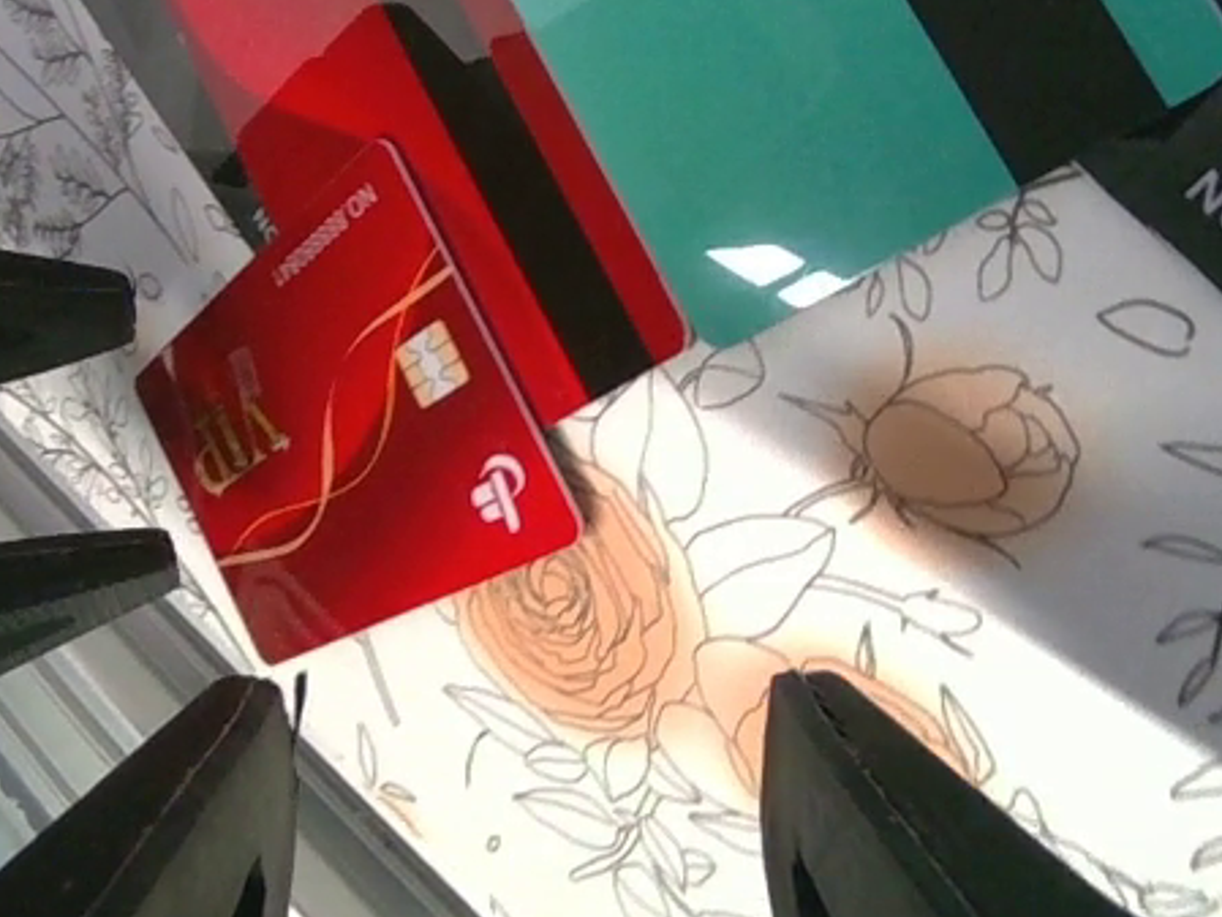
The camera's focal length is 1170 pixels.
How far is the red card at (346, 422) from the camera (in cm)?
16.1
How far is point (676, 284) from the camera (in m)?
0.120
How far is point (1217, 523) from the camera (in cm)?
9.2
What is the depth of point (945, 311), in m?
0.103
